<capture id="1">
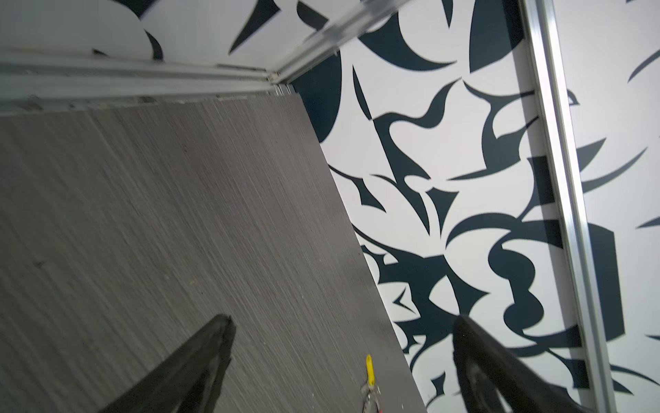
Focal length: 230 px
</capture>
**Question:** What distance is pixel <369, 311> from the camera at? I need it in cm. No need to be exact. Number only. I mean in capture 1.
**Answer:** 53

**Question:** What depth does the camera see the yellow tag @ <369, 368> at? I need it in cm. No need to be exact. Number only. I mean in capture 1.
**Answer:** 46

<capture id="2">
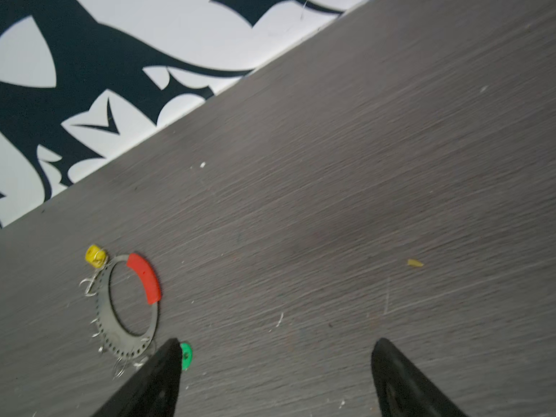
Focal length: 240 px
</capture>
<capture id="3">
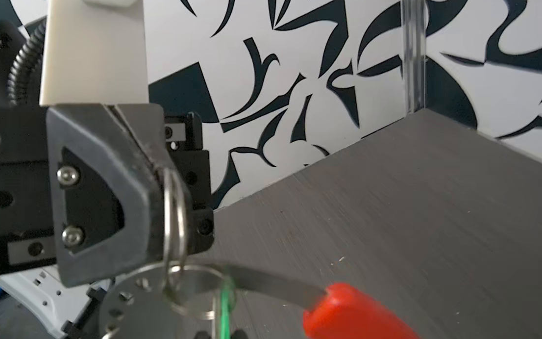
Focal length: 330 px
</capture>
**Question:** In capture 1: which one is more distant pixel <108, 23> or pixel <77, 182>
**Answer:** pixel <108, 23>

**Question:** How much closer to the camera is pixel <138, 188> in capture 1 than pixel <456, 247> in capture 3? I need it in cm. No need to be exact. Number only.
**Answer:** 34

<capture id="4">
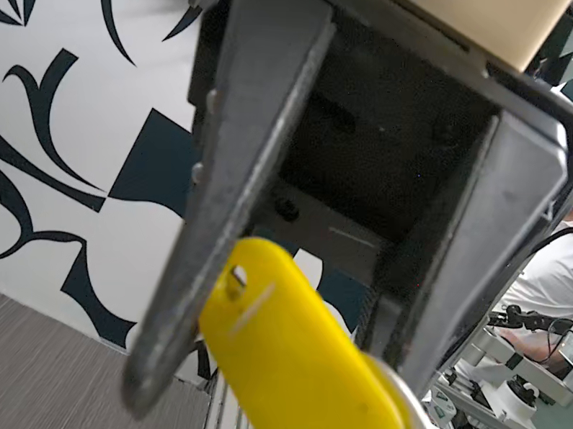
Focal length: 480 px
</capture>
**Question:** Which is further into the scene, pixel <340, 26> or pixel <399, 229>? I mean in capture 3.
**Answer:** pixel <340, 26>

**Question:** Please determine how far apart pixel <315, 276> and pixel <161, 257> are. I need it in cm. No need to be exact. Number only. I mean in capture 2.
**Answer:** 19

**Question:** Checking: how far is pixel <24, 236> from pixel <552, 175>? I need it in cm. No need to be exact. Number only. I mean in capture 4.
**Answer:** 76

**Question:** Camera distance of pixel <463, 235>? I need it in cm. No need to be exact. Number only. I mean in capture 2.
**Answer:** 19

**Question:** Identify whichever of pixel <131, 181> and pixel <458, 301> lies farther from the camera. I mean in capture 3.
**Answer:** pixel <458, 301>

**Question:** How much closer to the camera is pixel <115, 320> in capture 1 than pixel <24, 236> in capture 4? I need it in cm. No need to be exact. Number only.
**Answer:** 56

